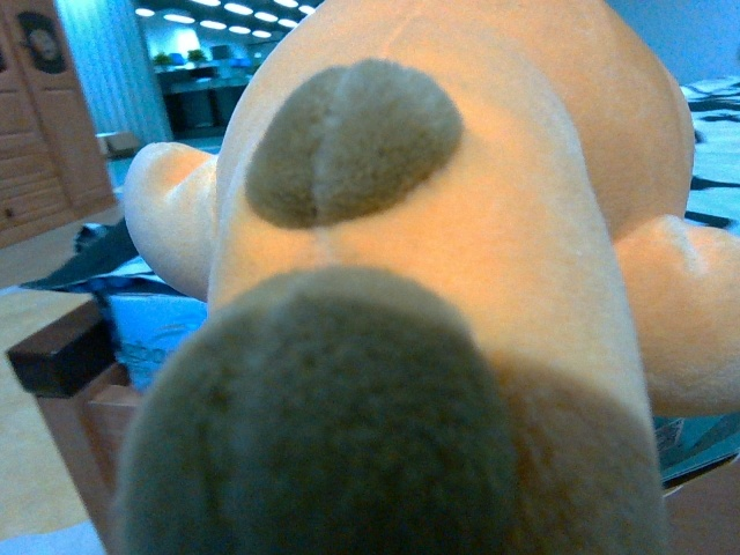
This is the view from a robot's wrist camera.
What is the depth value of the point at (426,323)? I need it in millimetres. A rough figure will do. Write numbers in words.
seventy-five millimetres
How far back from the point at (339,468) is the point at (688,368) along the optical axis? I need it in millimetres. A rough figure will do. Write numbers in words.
twenty-seven millimetres
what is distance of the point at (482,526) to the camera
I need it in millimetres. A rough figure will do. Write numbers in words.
sixty-nine millimetres
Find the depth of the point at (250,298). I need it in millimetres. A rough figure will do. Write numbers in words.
eighty-three millimetres
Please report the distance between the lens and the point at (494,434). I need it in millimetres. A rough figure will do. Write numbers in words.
seventy-two millimetres
